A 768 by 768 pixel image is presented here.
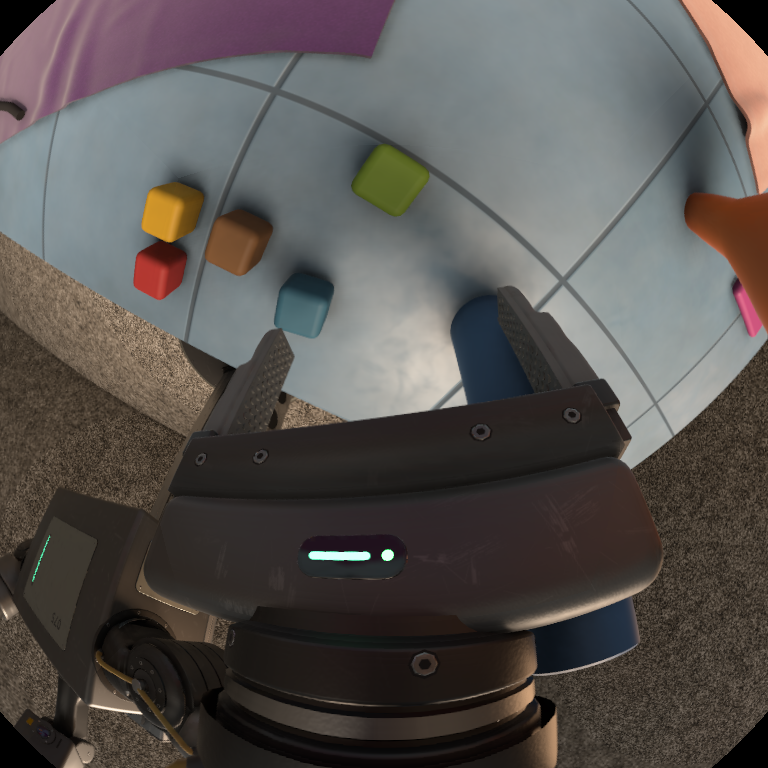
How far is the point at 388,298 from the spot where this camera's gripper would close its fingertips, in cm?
7.2

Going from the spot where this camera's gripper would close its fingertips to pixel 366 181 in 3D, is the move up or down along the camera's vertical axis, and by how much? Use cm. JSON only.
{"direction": "up", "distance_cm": 7.4}

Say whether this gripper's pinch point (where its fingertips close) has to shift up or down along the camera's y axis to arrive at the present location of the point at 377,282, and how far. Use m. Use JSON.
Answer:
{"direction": "up", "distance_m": 0.041}

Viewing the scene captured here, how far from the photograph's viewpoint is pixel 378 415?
295 millimetres

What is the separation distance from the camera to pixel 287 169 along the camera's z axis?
15.4 centimetres

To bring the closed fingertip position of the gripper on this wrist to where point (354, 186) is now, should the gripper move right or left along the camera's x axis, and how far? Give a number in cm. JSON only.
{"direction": "left", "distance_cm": 1.8}

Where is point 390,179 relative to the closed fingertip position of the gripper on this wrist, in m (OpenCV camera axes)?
(0.001, -0.075, -0.017)

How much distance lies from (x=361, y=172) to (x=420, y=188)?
32 millimetres

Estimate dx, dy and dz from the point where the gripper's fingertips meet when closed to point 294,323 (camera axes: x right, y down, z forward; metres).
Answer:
(-0.061, -0.009, 0.043)

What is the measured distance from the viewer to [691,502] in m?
0.765

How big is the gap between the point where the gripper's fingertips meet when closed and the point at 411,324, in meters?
0.082

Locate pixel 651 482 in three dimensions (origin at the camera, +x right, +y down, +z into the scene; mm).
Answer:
(1278, 470, 1001)

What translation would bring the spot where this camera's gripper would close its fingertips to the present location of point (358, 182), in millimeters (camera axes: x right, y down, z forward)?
(-16, -74, -15)

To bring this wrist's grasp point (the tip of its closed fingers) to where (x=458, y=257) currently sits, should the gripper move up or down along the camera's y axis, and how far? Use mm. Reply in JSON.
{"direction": "up", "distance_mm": 55}

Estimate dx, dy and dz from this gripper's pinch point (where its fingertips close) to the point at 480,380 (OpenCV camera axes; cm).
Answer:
(5.0, 2.9, 0.9)

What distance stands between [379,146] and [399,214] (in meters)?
0.040

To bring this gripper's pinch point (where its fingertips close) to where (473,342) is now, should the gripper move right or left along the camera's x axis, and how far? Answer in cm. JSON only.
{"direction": "right", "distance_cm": 5.3}

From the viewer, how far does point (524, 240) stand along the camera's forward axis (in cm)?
17.9

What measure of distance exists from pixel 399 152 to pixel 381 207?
33 mm

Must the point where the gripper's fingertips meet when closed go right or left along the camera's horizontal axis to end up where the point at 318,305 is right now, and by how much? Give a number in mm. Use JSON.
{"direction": "left", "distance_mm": 43}
